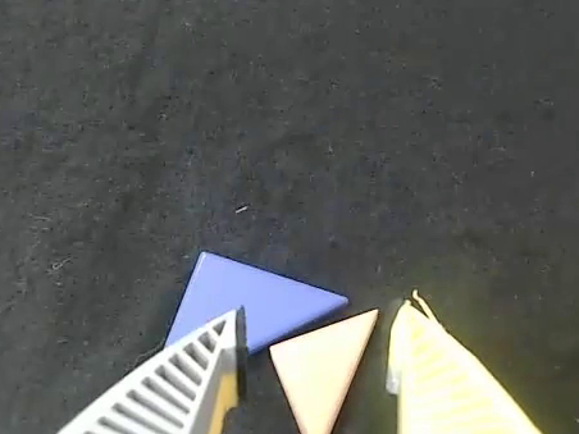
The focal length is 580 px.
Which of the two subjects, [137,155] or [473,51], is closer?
[137,155]

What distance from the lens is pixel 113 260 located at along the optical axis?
18.1 cm

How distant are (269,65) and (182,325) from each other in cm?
11.1

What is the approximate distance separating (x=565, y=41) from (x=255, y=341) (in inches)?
7.14

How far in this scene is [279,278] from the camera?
17.5cm

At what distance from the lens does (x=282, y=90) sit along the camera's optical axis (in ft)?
0.722

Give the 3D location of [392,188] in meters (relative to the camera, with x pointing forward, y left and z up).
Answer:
(0.202, -0.035, 0.010)

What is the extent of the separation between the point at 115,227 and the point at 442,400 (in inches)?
4.82

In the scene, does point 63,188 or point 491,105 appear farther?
point 491,105

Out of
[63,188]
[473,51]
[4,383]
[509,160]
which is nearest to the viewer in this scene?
[4,383]

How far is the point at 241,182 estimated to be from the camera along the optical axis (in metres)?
0.198

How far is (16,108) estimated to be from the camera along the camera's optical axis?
208 millimetres

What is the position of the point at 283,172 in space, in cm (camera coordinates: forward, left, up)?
(20.1, 0.2, 1.5)

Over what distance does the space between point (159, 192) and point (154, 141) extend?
2.1 cm

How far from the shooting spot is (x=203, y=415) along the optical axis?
0.321 feet

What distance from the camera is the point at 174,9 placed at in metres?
0.238

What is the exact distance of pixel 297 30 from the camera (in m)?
0.237

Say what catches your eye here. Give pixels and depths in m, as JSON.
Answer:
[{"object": "cream triangle", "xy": [323, 377], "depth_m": 0.165}]
